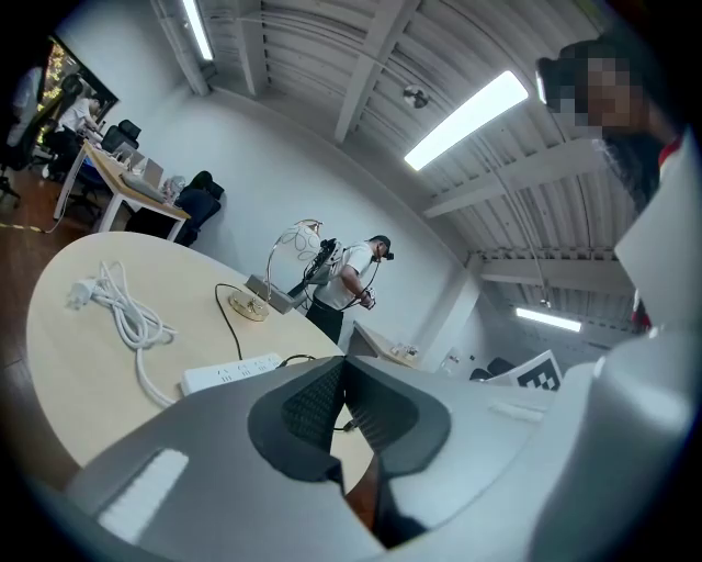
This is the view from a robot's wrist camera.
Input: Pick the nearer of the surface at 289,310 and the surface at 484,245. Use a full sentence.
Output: Out of the surface at 289,310 and the surface at 484,245, closest to the camera is the surface at 289,310.
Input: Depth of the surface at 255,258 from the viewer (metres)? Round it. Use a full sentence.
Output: From the viewpoint of this photo, the surface at 255,258 is 1.8 meters away.
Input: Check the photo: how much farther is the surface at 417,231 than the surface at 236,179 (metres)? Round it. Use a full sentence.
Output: Along the optical axis, the surface at 417,231 is offset behind the surface at 236,179 by 0.8 meters.
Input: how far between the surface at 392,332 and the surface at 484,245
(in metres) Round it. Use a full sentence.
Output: The estimated distance from the surface at 484,245 to the surface at 392,332 is 2.3 meters.
